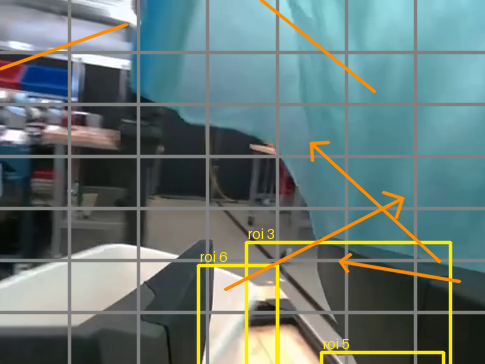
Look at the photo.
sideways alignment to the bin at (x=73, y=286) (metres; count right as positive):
-0.17
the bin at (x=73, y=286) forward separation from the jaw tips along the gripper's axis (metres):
0.18
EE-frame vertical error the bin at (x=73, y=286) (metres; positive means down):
0.15
